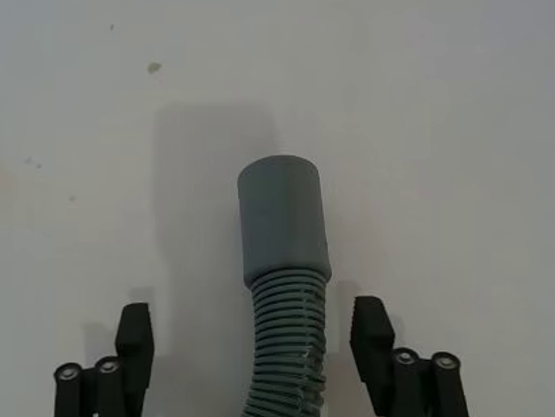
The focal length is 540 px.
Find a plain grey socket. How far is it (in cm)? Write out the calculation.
Pixel: (278, 209)
Endpoints: (241, 222), (322, 216)
Span in pixels = √((322 - 241)² + (222 - 216)²) = 81 px
Real span ≈ 2.7 cm
Depth = focal length × real span / span in pixels = 540 × 2.7 / 81 = 18.0 cm
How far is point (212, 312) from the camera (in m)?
0.199
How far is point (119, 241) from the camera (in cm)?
20.9
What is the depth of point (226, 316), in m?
0.199
